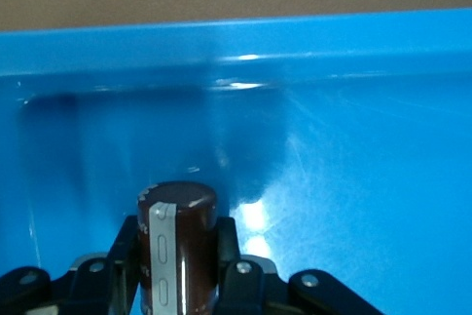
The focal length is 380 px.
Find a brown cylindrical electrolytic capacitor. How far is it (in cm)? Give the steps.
Location: (176, 209)
Endpoints: (141, 255), (216, 255)
Apparent span = 216 - 141 = 75 px
True span ≈ 2.7 cm
Distance = focal length * true span / apparent span = 380 * 2.7 / 75 = 13.7 cm
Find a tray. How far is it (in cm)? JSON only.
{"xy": [349, 136], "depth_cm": 15.6}
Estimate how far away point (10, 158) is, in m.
0.144
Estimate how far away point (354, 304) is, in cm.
10.0
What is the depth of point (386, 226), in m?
0.165
